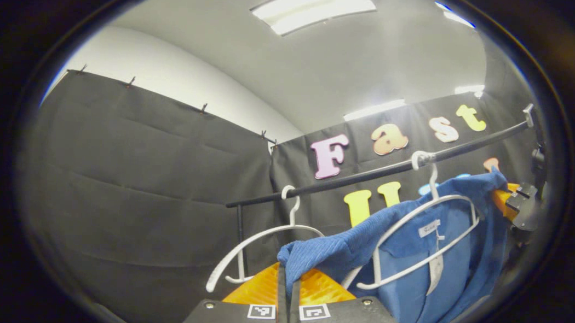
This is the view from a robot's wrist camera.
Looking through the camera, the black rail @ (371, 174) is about twenty-seven centimetres away.
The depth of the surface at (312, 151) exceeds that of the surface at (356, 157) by twenty centimetres.
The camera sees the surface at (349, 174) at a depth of one hundred three centimetres.
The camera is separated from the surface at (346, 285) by thirteen centimetres.
